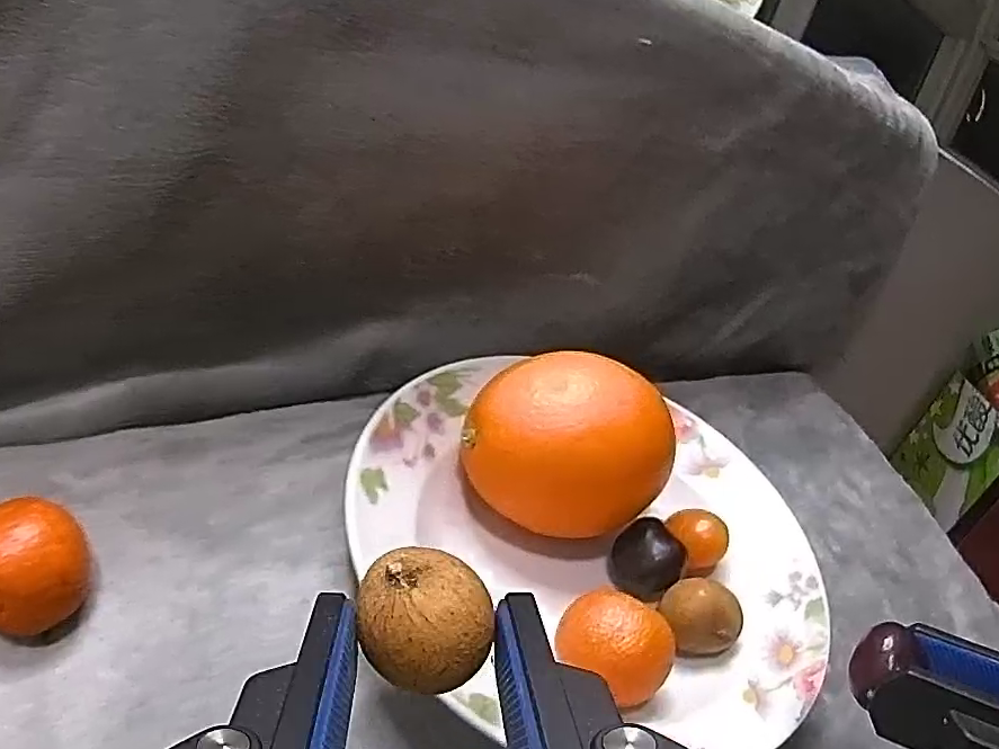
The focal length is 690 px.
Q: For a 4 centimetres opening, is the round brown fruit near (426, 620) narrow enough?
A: yep
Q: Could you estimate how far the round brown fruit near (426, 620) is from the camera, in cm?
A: 11.4 centimetres
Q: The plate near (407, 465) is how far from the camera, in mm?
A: 231 millimetres
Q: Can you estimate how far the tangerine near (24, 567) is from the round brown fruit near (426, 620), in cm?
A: 11.4 centimetres
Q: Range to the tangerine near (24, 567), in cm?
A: 15.7 centimetres
